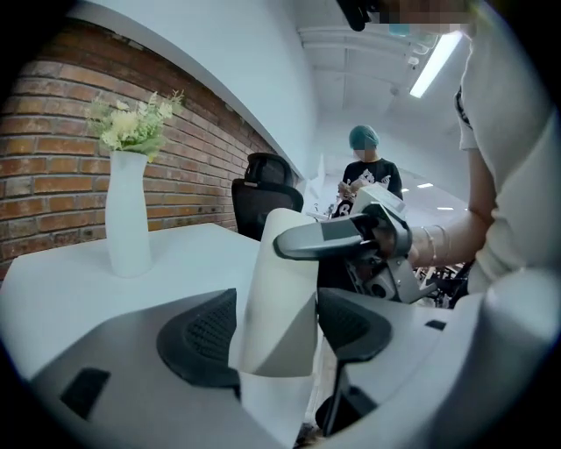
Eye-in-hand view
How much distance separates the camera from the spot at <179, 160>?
50.7 cm
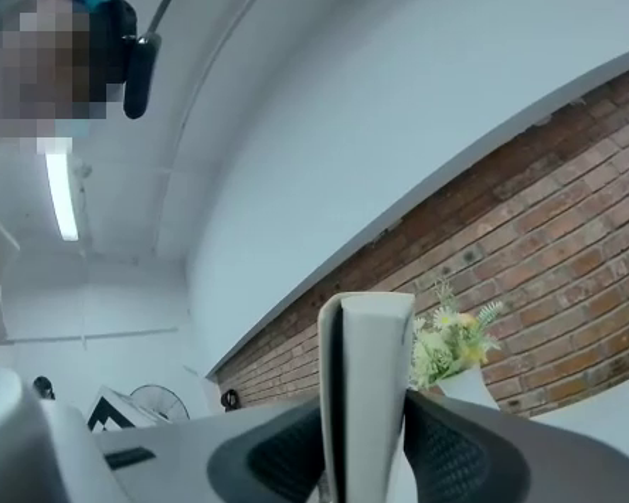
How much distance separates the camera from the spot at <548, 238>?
36.3 cm
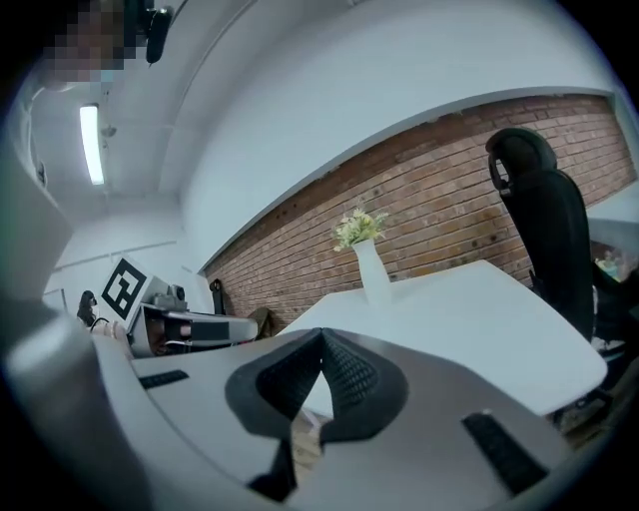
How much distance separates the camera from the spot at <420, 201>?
65.1 cm
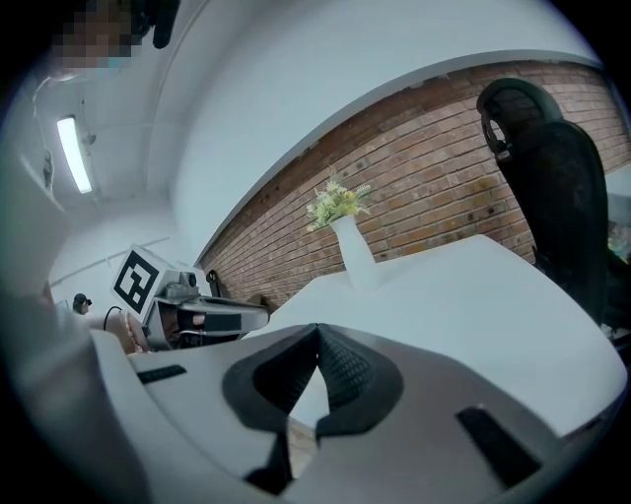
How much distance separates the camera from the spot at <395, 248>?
69.6 cm
